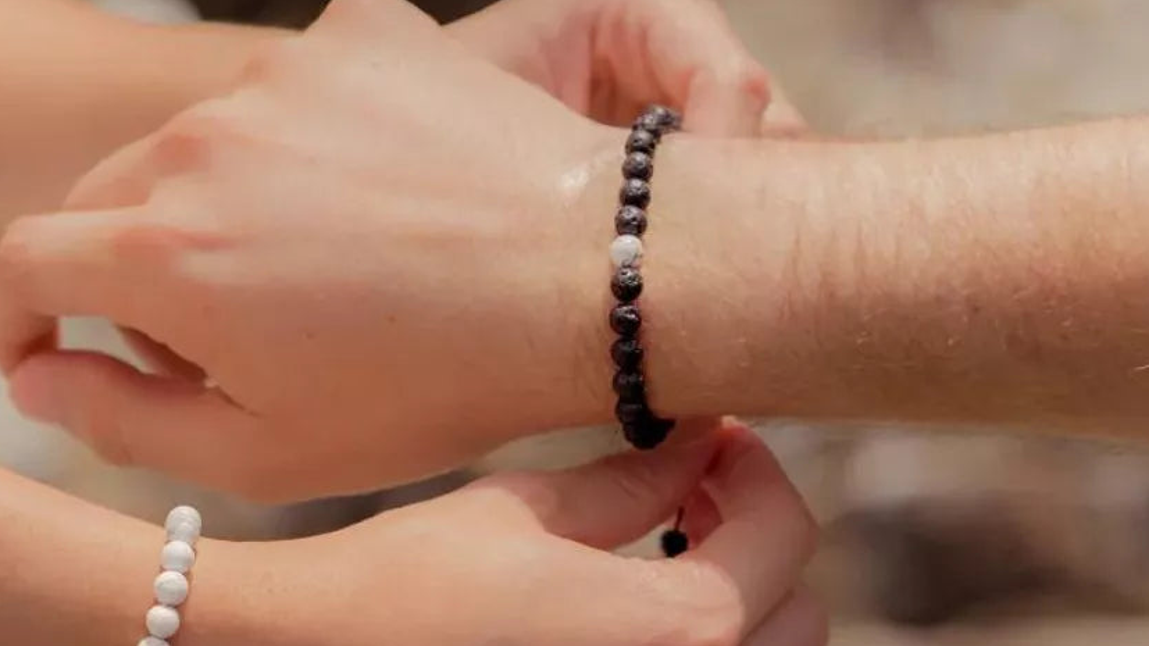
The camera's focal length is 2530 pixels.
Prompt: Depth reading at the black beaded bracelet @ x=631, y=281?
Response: Depth: 565 millimetres.

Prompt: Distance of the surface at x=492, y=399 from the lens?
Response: It's roughly 591 millimetres from the lens.

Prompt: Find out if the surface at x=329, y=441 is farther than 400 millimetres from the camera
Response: Yes.

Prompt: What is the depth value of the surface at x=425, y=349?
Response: It's roughly 586 millimetres from the lens.

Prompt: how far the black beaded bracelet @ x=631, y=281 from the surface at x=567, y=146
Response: Best guess: 44 millimetres.

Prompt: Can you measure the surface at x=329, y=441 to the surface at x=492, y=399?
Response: They're about 45 millimetres apart.

